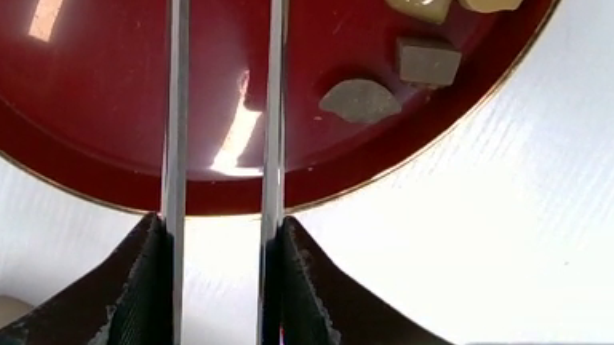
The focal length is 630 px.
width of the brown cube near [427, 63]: 0.9 in
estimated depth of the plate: 11.0 in
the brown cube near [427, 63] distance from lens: 9.6 in
